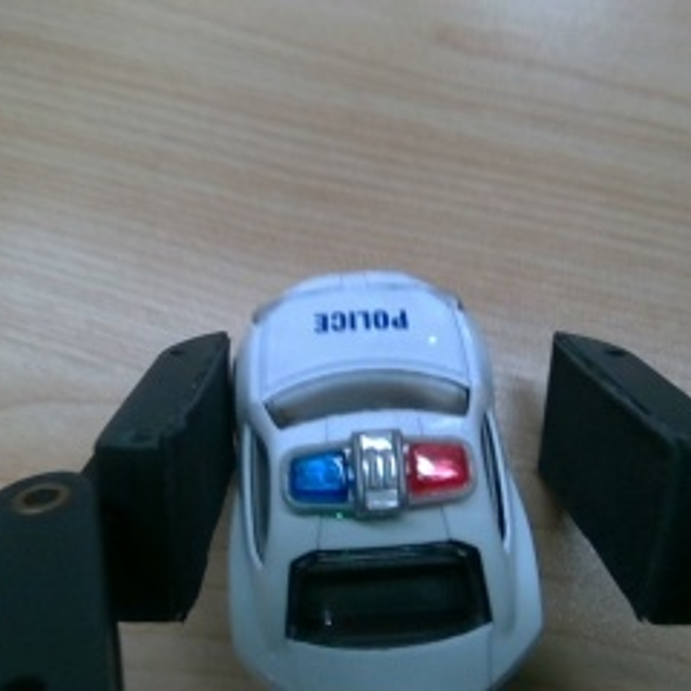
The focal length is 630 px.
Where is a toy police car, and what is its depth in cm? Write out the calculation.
Pixel: (384, 583)
Edge pixels: (240, 480), (511, 480)
Span in pixels = 511 - 240 = 271 px
True span ~ 3.4 cm
Depth = focal length * true span / span in pixels = 630 * 3.4 / 271 = 7.9 cm
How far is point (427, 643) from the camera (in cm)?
6.9
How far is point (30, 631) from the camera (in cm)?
4.8
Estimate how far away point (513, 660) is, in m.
0.070
